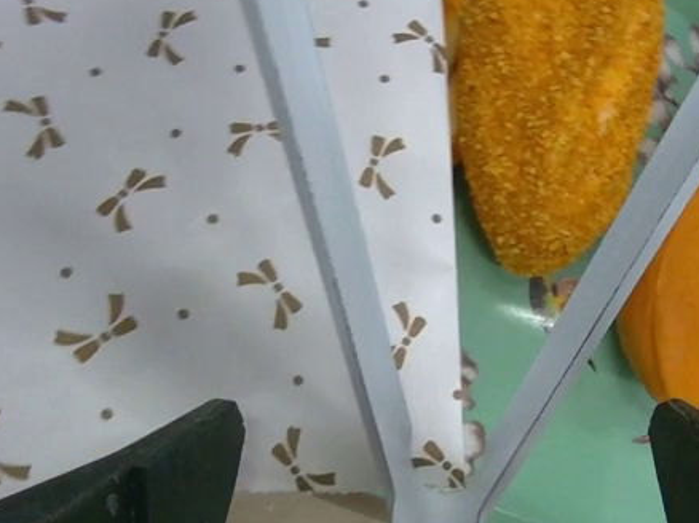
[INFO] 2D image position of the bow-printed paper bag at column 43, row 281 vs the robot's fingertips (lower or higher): higher
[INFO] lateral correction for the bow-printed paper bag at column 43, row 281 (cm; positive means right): -9.2
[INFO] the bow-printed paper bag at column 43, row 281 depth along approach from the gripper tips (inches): 1.1
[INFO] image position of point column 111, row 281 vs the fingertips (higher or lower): higher
